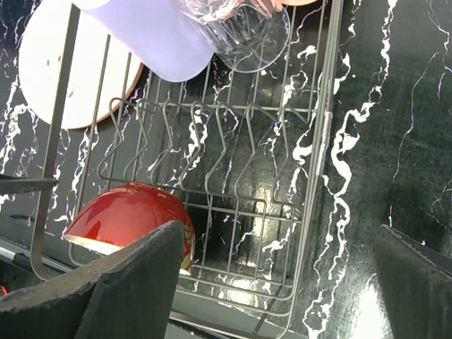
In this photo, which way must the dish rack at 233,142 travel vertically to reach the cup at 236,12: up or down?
Up.
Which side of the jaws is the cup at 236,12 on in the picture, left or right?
Left.
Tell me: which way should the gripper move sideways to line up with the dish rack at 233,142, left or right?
Left.
